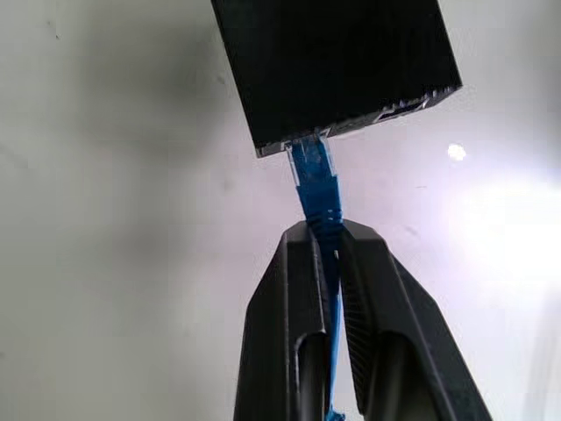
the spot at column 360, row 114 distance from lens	7.9 centimetres
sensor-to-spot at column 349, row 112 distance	8.0 centimetres
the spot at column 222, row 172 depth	10.3 centimetres
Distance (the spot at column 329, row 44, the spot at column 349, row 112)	1.6 centimetres
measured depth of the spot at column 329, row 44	7.9 centimetres
